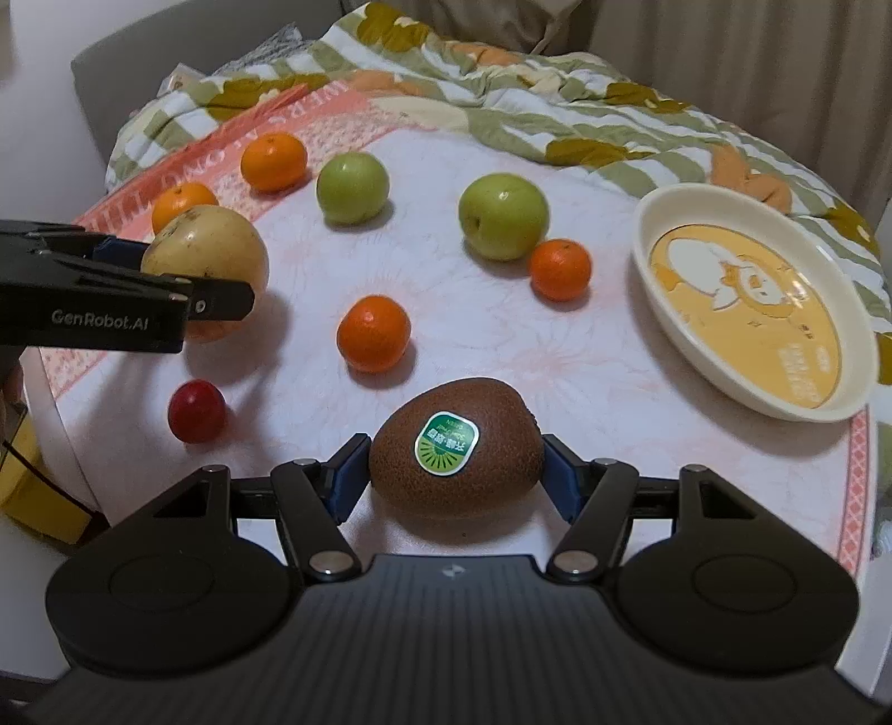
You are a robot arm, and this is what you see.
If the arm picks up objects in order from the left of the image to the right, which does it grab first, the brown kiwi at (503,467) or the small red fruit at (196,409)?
the small red fruit
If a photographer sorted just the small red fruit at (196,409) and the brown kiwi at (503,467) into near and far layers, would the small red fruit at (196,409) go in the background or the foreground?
the background
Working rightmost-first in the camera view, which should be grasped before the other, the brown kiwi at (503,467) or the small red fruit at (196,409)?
the brown kiwi
